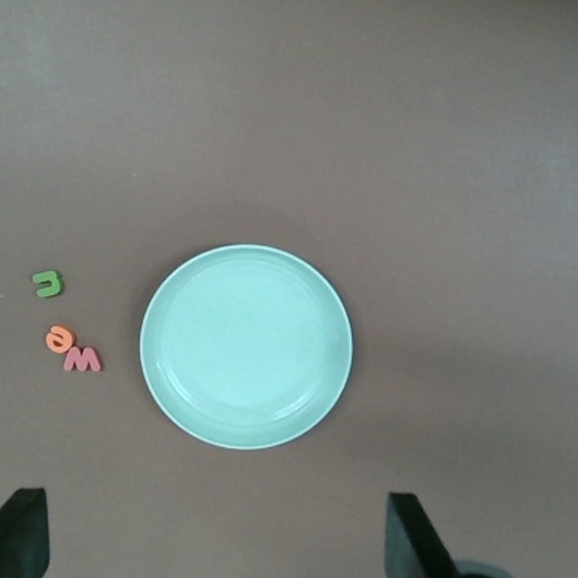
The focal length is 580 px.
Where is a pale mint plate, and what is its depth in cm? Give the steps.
Location: (248, 331)
Edge pixels: (140, 347), (350, 347)
Apparent span = 350 - 140 = 210 px
Real span ~ 19.8 cm
Depth = focal length * real span / apparent span = 580 * 19.8 / 210 = 54.7 cm
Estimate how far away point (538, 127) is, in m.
0.529
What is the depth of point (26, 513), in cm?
13.5
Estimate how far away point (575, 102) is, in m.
0.526
